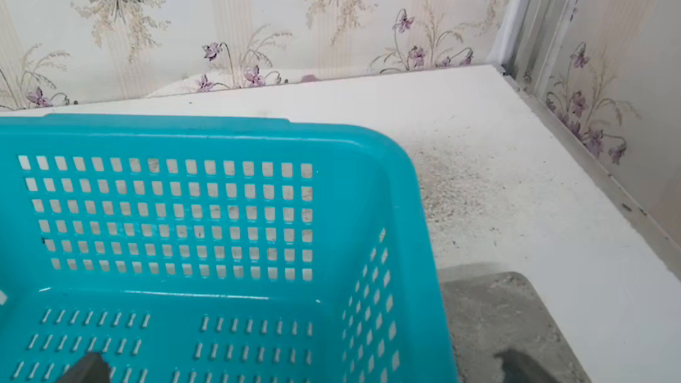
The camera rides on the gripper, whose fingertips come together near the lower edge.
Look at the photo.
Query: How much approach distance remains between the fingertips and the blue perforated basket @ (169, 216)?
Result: 14.1 centimetres
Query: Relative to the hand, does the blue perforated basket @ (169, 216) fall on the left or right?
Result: left
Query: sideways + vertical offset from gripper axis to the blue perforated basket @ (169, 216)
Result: left 7.6 centimetres, down 6.5 centimetres
